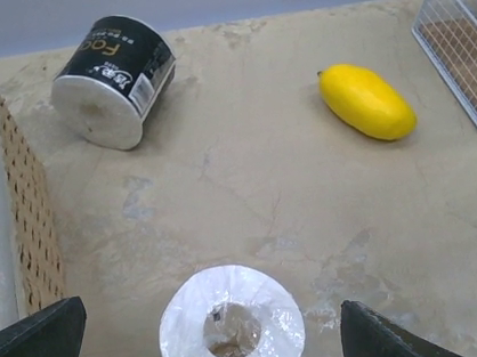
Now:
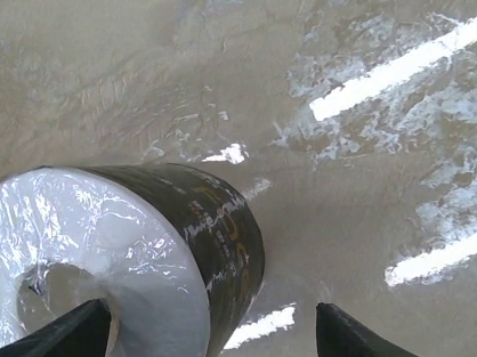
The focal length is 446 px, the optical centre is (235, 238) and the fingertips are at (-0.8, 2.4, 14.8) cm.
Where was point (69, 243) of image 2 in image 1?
[246, 292]
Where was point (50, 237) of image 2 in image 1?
[237, 290]
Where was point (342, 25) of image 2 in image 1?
[340, 269]
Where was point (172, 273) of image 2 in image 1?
[294, 316]
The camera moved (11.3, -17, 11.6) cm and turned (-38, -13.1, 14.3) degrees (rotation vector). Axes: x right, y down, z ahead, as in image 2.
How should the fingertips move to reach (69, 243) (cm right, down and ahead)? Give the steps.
In image 1: (246, 292)
Lens distortion: small
Corrected for the turn = (246, 292) rotated by (38, 13.1, -14.3) degrees = (337, -54)
Parallax in y = -54 − 243 = -297 px
Pixels from centre = -54 − 238 = -292 px
Depth = (focal length × move down − pixels from centre × move ahead) ÷ parallax = (446 × (-17) − (-292) × 11.6) ÷ (-297) = (-7582 − (-3387.2)) ÷ (-297) = -4194.8 ÷ (-297) = 14.1 cm
Right of the camera = (x − centre x) × depth ÷ focal length = (69 − 235) × 14.1 ÷ 446 = -5.2 cm
Down from the camera = (y − centre y) × depth ÷ focal length = (243 − 238) × 14.1 ÷ 446 = 0.2 cm
From the fingertips = (right, down, depth) − fingertips = (-5.2, 0.2, 14.1) − (-0.8, 2.4, 14.8) = (-4.4, -2.2, -0.7) cm
Would the fingertips close on that exact spot? no
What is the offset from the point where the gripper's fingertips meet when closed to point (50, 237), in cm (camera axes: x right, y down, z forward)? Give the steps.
In image 1: (237, 290)
Lens distortion: small
Corrected for the turn = (237, 290) rotated by (38, 13.1, -14.3) degrees = (325, -53)
Parallax in y = -53 − 237 = -290 px
Pixels from centre = -53 − 238 = -291 px
Depth = (focal length × move down − pixels from centre × move ahead) ÷ parallax = (446 × (-17) − (-291) × 11.6) ÷ (-290) = (-7582 − (-3375.6)) ÷ (-290) = -4206.4 ÷ (-290) = 14.5 cm
Right of the camera = (x − centre x) × depth ÷ focal length = (50 − 235) × 14.5 ÷ 446 = -6.0 cm
Down from the camera = (y − centre y) × depth ÷ focal length = (237 − 238) × 14.5 ÷ 446 = 0.0 cm
From the fingertips = (right, down, depth) − fingertips = (-6.0, 0.0, 14.5) − (-0.8, 2.4, 14.8) = (-5.2, -2.4, -0.3) cm
Would the fingertips close on that exact spot? no
